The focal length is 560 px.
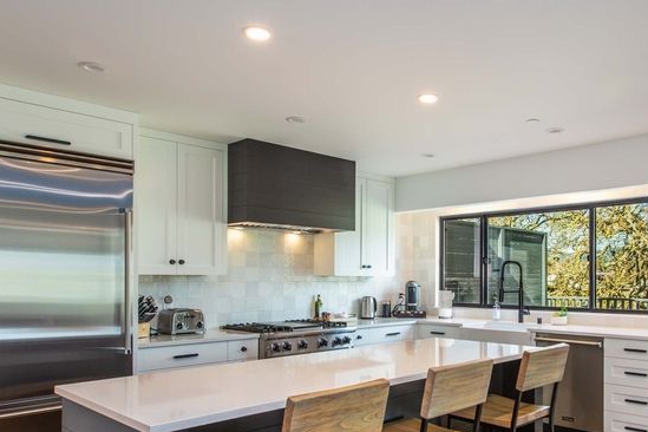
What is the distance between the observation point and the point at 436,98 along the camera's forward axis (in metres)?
3.28

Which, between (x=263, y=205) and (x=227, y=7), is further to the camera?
(x=263, y=205)

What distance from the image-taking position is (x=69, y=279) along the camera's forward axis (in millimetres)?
3385

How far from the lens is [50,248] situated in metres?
3.35

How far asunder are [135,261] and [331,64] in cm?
184

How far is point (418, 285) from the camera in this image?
599 cm

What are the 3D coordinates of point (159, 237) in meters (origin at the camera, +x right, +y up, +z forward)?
(-1.12, -0.18, 4.25)

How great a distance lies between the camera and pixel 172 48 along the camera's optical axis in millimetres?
2804

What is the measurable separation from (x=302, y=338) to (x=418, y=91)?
2.15 metres

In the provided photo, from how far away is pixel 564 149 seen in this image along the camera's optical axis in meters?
4.28

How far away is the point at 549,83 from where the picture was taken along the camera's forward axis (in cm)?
291

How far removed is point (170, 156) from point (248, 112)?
901mm

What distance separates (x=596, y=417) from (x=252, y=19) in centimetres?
367

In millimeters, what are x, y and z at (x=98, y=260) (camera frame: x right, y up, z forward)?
(-1259, -276, 3489)

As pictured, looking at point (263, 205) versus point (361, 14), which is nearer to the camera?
point (361, 14)

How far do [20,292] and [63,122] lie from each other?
3.26ft

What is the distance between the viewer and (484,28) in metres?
2.36

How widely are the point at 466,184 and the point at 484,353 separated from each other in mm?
2469

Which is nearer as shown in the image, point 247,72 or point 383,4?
point 383,4

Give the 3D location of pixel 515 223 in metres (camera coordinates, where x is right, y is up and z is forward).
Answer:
(1.94, -0.07, 5.44)

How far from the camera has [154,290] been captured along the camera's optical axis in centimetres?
443

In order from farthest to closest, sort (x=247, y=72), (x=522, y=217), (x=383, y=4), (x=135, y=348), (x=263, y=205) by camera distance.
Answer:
(x=522, y=217), (x=263, y=205), (x=135, y=348), (x=247, y=72), (x=383, y=4)

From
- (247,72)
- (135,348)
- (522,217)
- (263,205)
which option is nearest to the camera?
(247,72)
